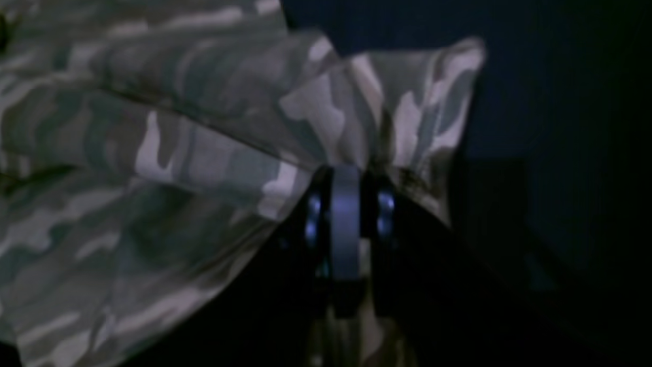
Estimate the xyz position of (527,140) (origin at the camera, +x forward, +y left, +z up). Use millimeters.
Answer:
(167, -98, 21)

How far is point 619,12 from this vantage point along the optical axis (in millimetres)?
167

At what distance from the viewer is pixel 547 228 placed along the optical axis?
0.162 meters

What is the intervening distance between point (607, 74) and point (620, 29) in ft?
0.078

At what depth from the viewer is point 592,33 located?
16.8cm

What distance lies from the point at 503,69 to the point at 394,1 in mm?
67

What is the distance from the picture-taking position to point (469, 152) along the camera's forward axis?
17.0cm

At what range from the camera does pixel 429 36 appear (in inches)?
7.19

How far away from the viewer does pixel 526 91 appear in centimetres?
17.0

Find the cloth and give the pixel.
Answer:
[136,160]

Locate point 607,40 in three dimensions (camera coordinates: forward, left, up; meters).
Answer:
(0.167, -0.138, 0.071)

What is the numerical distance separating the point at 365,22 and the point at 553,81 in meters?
0.099

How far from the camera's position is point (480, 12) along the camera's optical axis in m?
0.179

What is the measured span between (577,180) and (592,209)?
0.015 m

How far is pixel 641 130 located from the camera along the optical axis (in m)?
0.159
